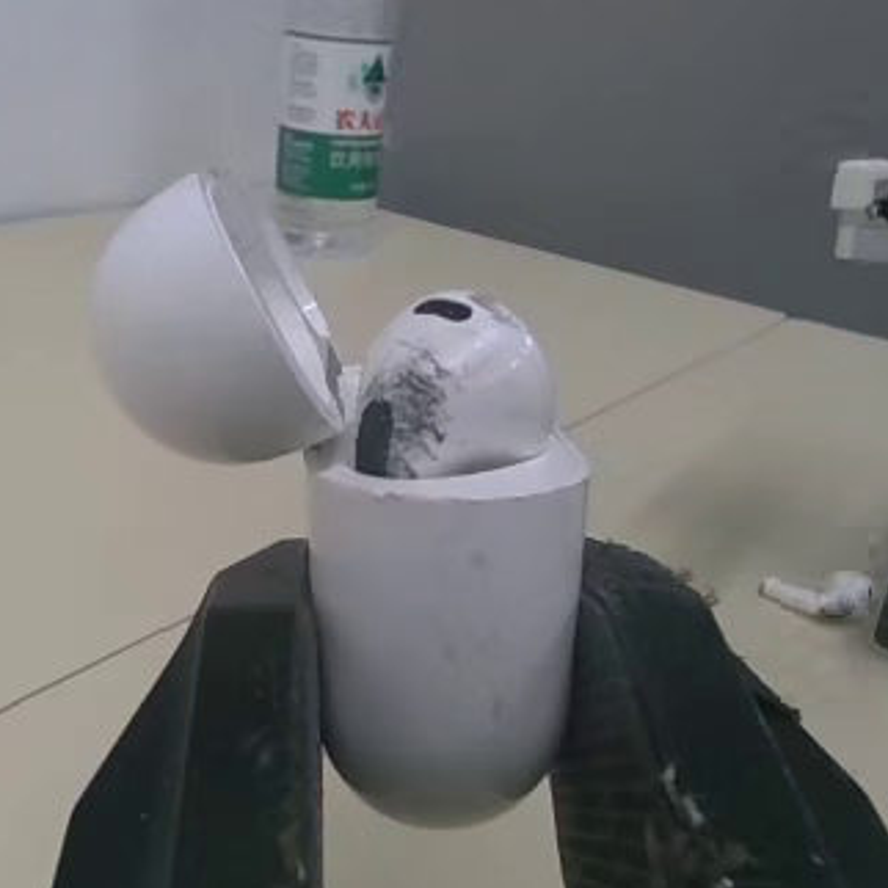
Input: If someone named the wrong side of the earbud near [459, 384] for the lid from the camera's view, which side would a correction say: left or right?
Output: Left.
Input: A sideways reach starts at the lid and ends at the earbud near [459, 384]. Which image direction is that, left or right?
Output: Right.
